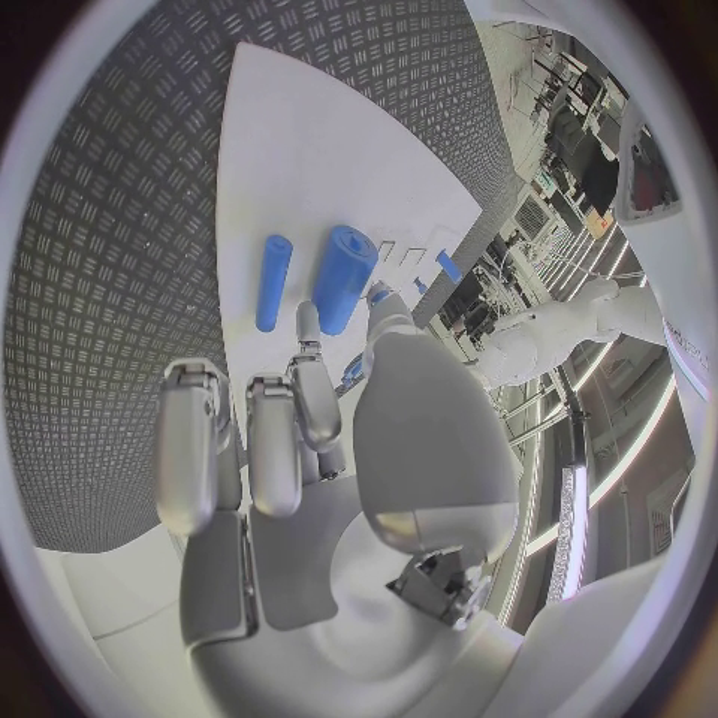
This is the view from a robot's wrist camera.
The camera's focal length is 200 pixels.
A straight line from the thin blue rod at x=272, y=281 to point x=226, y=334 would be 51 mm long.
A straight line from point x=335, y=145 to point x=509, y=201 would be 549 mm long.
A straight line from point x=498, y=166 to point x=350, y=138 would be 285 mm long.
A straight line from point x=467, y=264 to point x=226, y=199 would be 587 mm long.
Depth comparison of the thin blue rod at x=272, y=281 and point x=509, y=201: the farther is point x=509, y=201.
Of point x=226, y=334 and point x=335, y=145, the one farther from the camera is point x=226, y=334.
Point x=467, y=264 sits 488 mm from the camera.
Seen from the camera, point x=498, y=166 lies at a depth of 199 mm.
